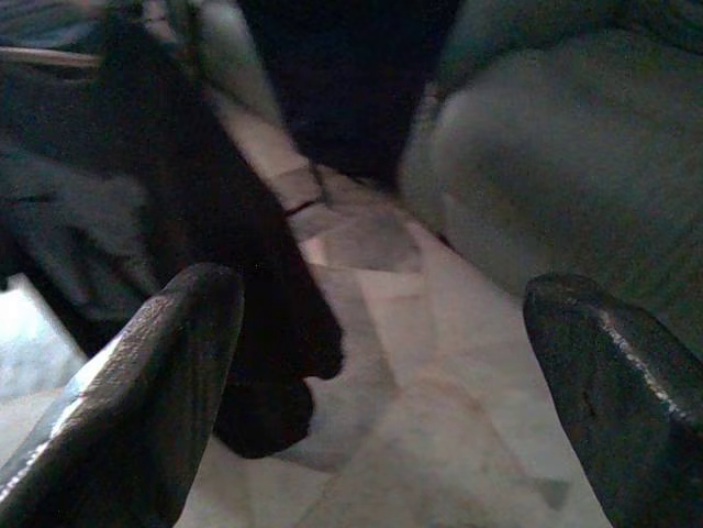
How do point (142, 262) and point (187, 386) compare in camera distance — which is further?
point (142, 262)

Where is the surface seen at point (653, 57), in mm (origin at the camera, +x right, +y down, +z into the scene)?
(530, -366, 765)

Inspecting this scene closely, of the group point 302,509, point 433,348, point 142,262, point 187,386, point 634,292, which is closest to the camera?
point 187,386

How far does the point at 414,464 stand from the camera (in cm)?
71.2

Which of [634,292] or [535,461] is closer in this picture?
[634,292]

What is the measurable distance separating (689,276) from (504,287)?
374 millimetres

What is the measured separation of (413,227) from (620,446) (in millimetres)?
978

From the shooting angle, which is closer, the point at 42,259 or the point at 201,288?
the point at 201,288

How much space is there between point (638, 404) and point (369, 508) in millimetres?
701

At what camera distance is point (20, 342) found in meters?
0.905

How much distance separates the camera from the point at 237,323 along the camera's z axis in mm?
98

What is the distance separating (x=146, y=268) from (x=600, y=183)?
0.513 meters

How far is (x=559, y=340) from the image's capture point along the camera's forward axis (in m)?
0.084

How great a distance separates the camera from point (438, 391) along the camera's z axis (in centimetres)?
78.7

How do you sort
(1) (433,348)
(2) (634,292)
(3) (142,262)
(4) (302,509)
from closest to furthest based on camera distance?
(3) (142,262) → (2) (634,292) → (4) (302,509) → (1) (433,348)

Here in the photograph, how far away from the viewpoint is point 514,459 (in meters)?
0.700

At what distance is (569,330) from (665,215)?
508 mm

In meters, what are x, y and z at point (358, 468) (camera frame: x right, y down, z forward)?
(0.010, 0.328, 0.714)

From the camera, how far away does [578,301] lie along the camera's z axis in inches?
3.10

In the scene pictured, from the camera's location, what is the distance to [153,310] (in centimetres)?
7.0

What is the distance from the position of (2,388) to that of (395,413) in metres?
0.744

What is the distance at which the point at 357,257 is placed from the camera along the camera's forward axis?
3.224 feet

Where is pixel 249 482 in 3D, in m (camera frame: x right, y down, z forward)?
(-0.163, 0.346, 0.701)
